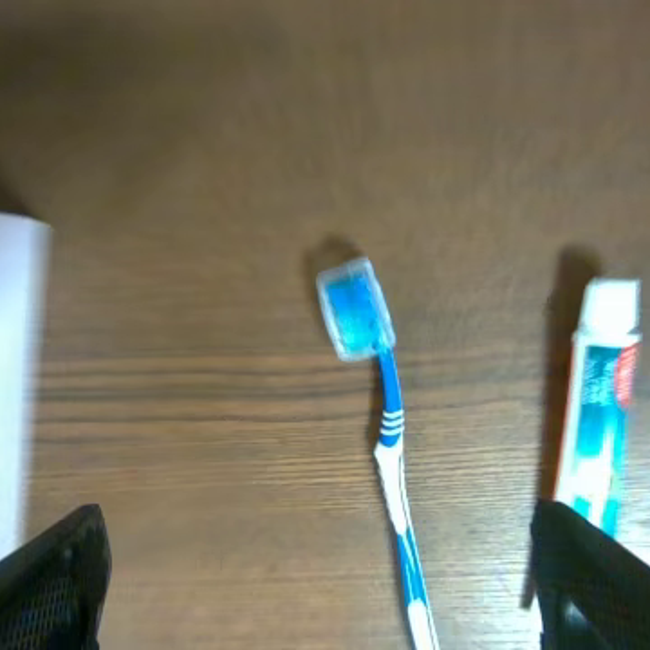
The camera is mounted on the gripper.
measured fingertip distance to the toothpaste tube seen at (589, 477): 7 inches
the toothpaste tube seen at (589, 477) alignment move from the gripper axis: right by 4 inches; down by 3 inches
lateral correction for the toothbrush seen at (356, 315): right
